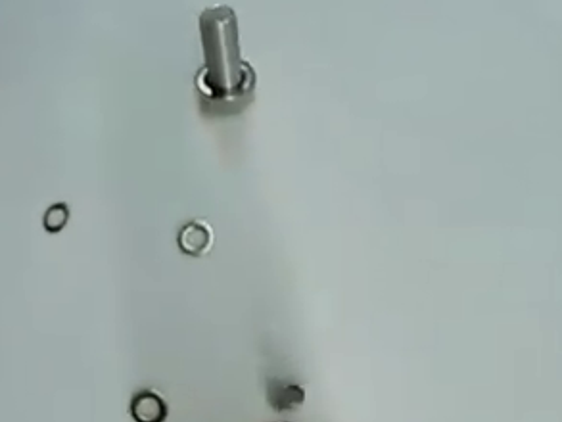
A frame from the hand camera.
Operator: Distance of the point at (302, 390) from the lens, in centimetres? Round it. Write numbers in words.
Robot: Seventeen centimetres.
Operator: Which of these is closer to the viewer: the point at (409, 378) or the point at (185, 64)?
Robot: The point at (409, 378).
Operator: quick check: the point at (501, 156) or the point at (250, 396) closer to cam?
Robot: The point at (250, 396).
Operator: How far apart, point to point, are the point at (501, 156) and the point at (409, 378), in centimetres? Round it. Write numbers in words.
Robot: Fifteen centimetres.
